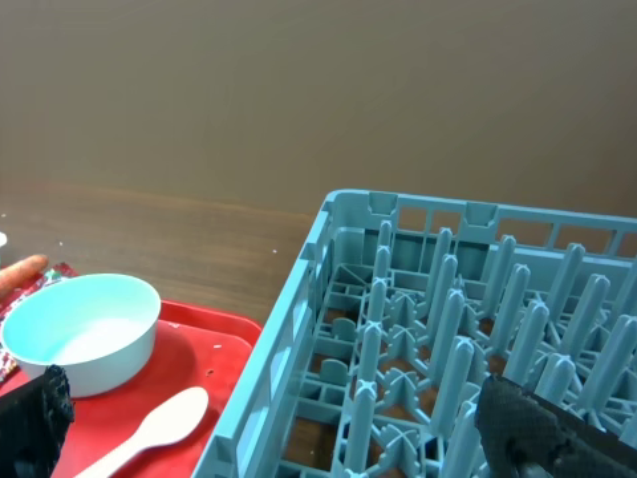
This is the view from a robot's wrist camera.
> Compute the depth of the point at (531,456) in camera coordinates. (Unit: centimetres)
Roughly 8.1 centimetres
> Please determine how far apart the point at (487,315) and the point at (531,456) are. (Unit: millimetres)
Roughly 363 millimetres
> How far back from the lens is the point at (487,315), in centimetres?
Roughly 42.2 centimetres
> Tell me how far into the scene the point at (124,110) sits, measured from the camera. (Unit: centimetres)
Roughly 64.8 centimetres
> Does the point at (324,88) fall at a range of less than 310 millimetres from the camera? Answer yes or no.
No
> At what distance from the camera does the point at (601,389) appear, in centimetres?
Roughly 30.9 centimetres
